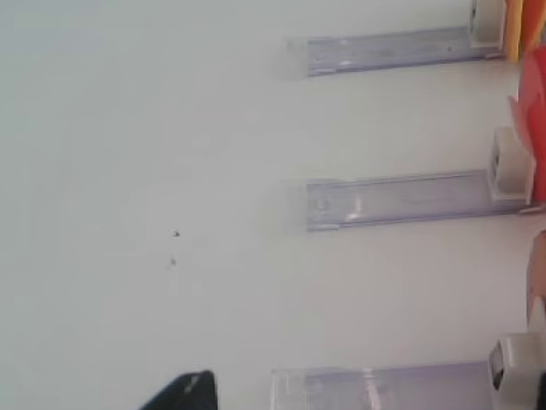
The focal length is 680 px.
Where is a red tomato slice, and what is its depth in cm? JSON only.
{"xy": [539, 117], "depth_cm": 34.0}
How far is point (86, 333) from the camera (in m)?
0.364
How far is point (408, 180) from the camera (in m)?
0.411
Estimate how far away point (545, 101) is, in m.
0.332
